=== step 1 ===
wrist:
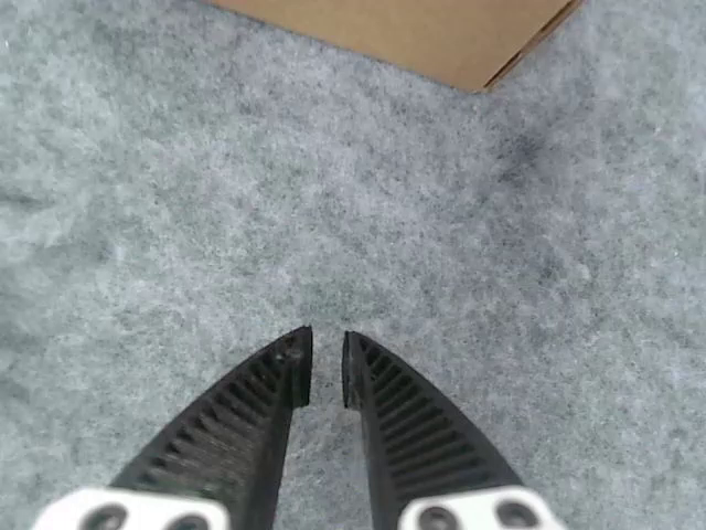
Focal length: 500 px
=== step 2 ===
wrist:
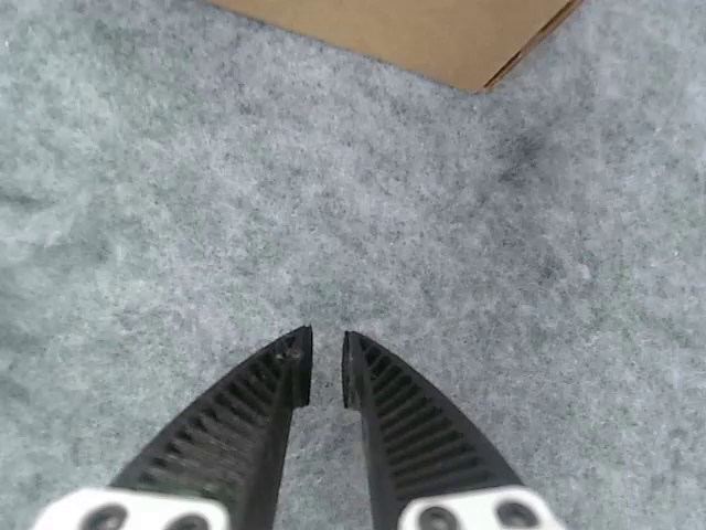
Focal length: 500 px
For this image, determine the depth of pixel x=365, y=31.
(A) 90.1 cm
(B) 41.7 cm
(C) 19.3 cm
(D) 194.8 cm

(C) 19.3 cm

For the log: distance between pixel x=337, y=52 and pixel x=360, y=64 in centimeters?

1.1 cm.

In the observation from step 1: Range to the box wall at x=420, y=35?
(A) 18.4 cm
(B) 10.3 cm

(A) 18.4 cm

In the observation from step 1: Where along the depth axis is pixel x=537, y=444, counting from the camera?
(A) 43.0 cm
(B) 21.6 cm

(B) 21.6 cm

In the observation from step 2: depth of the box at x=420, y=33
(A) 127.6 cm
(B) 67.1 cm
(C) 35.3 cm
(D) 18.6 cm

(D) 18.6 cm

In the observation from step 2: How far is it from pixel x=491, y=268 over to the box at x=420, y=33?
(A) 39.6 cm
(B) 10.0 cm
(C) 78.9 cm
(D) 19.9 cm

(B) 10.0 cm

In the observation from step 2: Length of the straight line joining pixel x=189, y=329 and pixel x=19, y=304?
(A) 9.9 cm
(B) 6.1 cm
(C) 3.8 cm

(B) 6.1 cm

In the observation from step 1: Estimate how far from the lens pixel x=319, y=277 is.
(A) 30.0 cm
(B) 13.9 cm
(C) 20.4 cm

(C) 20.4 cm

